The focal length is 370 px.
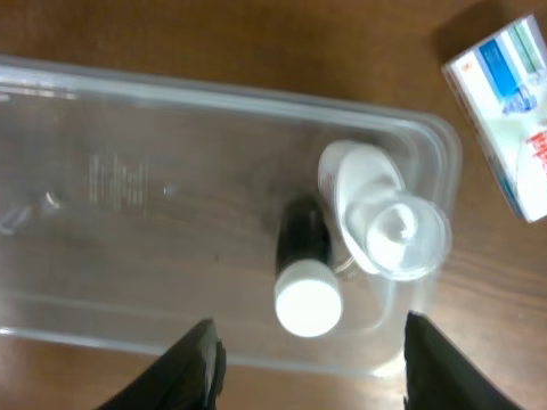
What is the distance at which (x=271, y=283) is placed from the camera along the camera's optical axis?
11.36 inches

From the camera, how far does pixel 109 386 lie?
0.32 meters

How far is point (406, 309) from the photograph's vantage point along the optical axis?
28.5cm

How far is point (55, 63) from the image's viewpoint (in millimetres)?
266

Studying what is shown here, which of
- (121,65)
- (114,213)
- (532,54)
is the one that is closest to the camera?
(532,54)

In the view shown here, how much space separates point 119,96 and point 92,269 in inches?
5.30

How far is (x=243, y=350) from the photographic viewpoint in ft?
0.99

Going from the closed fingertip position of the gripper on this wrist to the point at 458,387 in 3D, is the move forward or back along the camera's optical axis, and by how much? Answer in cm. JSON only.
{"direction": "back", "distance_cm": 3.4}

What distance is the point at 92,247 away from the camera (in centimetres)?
29.3

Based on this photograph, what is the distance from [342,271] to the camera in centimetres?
28.2

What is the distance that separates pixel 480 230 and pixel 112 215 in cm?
27.7

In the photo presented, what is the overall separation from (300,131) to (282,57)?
0.170ft

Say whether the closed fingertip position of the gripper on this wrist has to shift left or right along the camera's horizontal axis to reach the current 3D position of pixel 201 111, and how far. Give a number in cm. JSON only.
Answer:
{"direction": "left", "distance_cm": 5.6}

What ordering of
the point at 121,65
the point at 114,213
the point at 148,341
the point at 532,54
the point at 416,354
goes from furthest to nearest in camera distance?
the point at 148,341 → the point at 114,213 → the point at 121,65 → the point at 532,54 → the point at 416,354

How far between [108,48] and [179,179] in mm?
101

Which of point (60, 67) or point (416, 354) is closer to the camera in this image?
point (416, 354)

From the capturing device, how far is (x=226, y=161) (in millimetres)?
271

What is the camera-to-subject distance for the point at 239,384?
31.0cm

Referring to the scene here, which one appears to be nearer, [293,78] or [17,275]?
[293,78]

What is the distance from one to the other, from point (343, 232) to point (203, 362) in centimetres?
9.7

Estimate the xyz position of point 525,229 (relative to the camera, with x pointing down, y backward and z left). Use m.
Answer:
(0.018, -0.265, -0.190)

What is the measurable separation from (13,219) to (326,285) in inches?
10.13

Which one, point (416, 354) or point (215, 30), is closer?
point (416, 354)

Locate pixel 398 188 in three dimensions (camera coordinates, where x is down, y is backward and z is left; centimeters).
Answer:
(-0.7, -16.0, -5.5)

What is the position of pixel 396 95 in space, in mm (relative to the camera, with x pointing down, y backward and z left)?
(-77, -252, -86)

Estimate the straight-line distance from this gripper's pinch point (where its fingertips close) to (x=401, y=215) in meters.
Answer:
0.07

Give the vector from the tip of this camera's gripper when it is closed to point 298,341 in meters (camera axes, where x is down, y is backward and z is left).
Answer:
(0.075, -0.203, -0.014)
